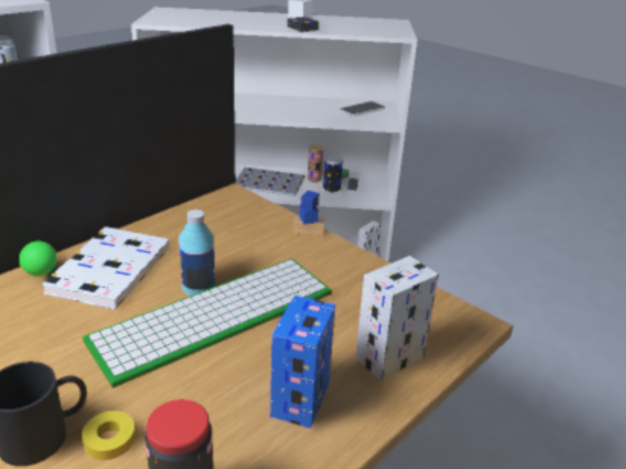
1. camera to the ball at x=38, y=259 distance pls
Don't use digits.
One hundred fifteen centimetres.
2. What's the as-the-crow-flies distance from the mug at x=31, y=424 to the ball at x=38, y=259? Don't use digits.
Forty-three centimetres.
3. If you measured straight from the spot at x=230, y=113 to the jar at x=180, y=465 with a ruler, what would you get? Don't use digits.
Ninety-six centimetres.
4. Next: the spot at x=415, y=322 or the spot at x=121, y=267, which is closer to the camera?
The spot at x=415, y=322.
5. Where along the depth axis is the spot at x=230, y=113, counting from the camera? Don't use digits.
One hundred forty-eight centimetres.
6. Say whether the mug at x=31, y=424 sits closer to the lens than the spot at x=474, y=453 does.
Yes.
